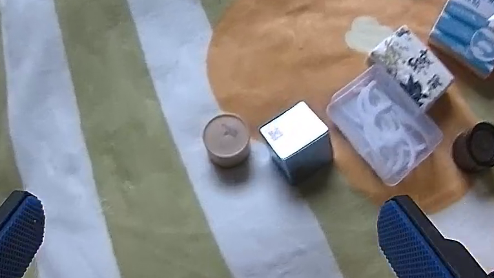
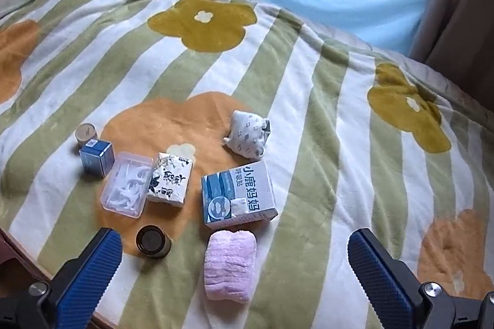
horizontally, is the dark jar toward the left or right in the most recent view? Left
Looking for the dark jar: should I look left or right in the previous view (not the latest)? Right
